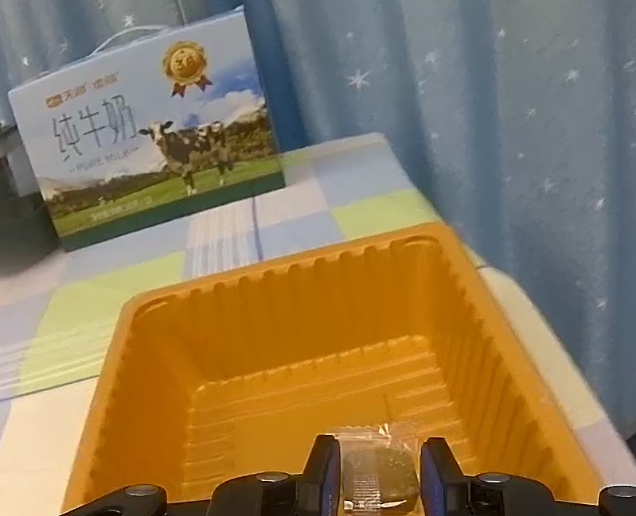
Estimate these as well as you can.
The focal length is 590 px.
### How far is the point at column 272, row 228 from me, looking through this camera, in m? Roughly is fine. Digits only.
0.58

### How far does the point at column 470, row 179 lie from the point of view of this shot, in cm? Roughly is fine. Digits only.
83

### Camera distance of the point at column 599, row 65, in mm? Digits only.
705

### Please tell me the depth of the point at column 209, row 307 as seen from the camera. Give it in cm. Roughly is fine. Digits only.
37

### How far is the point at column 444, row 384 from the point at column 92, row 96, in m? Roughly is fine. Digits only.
0.48

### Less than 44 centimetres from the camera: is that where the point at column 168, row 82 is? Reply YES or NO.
NO

